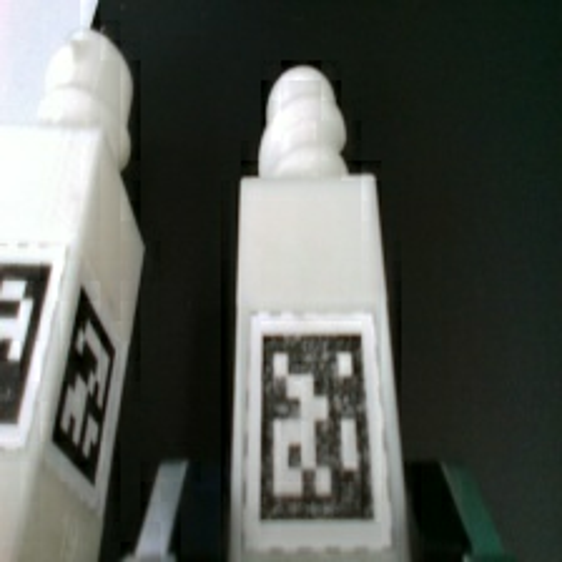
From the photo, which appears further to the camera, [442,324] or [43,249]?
[442,324]

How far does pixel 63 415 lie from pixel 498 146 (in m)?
0.131

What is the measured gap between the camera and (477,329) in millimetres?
112

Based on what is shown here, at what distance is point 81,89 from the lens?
0.105 meters

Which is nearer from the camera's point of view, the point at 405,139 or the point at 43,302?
the point at 43,302

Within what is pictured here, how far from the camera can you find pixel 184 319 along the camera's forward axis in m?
0.114

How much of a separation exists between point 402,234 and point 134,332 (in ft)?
0.265

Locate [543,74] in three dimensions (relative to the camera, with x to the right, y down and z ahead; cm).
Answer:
(9.1, -4.0, 14.0)

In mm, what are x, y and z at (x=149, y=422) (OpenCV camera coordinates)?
(-36, 22, 105)

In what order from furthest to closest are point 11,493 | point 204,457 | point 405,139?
point 405,139 → point 204,457 → point 11,493

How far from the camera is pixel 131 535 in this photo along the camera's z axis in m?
0.097

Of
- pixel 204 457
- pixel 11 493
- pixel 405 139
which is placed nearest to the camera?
pixel 11 493

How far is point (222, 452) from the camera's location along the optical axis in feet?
0.336

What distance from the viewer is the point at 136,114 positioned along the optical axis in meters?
0.137

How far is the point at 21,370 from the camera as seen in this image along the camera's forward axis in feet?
0.256

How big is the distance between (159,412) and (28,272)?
1.43 inches

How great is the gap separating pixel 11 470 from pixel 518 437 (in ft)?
0.375

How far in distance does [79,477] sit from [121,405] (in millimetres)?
20

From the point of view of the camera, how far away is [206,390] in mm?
107

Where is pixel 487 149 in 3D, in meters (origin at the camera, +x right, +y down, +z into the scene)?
(0.067, -0.023, 0.130)

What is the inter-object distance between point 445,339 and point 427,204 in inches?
1.04

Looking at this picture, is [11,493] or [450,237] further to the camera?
[450,237]

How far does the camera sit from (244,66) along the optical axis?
14.3cm
